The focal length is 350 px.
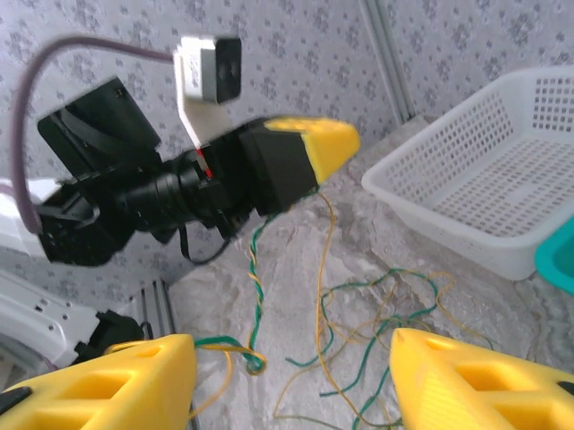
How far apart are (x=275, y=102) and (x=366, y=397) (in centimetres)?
60.0

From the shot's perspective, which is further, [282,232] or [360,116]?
[360,116]

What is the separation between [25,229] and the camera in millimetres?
295

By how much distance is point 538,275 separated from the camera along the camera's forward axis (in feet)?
1.297

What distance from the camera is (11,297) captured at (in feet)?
1.290

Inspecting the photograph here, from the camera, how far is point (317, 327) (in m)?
0.474

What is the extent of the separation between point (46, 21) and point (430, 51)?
710mm

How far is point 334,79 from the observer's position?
802 millimetres

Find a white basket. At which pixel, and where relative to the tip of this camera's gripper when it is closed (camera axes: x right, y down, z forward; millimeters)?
(484,179), offset (310, -92, 457)

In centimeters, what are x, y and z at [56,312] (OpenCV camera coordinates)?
(-27.6, 11.5, 41.1)

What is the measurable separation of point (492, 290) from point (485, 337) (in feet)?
0.207

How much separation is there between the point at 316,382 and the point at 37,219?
0.335 meters

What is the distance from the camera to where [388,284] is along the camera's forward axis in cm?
48.3

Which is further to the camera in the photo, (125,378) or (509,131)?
(509,131)

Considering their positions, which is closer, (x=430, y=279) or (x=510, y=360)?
(x=510, y=360)

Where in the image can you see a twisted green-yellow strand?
(257, 287)

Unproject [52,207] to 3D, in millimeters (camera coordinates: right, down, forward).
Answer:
(-197, -7, 290)

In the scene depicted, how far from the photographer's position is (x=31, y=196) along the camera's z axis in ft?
1.007

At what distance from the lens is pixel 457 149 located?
57.1 cm
